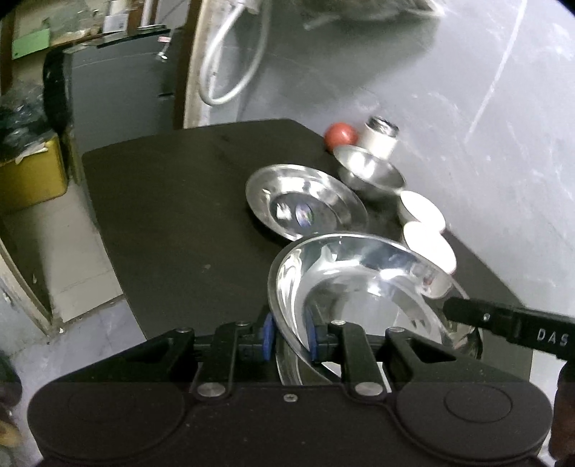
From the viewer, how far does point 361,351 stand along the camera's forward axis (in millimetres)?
80

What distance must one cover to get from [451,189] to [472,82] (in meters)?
0.203

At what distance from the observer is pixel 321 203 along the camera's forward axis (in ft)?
1.208

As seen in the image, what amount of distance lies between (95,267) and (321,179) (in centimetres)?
112.1

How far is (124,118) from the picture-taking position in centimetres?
82.0

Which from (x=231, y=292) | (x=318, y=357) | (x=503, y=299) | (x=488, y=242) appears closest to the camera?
(x=318, y=357)

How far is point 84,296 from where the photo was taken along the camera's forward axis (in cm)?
87.3

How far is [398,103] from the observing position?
16.87 inches

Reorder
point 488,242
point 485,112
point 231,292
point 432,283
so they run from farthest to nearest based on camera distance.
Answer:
point 488,242 → point 485,112 → point 231,292 → point 432,283

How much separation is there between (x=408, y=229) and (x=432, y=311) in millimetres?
161

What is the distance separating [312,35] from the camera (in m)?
0.477

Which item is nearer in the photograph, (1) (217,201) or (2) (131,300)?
(2) (131,300)

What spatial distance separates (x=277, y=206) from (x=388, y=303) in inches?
7.58

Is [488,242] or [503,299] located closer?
[503,299]

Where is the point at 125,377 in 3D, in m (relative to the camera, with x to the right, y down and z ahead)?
(-0.045, 0.036, 0.057)

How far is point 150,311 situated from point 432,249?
13.08 inches

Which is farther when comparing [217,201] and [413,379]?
[217,201]

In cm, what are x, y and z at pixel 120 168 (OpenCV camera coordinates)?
(-24.8, -11.3, 32.2)

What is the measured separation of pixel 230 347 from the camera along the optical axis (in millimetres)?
82

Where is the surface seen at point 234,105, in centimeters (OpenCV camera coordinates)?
(-17.8, -44.1, 74.3)

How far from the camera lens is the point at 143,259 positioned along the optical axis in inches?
9.35

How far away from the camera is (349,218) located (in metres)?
0.349

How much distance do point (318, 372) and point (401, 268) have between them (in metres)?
0.138
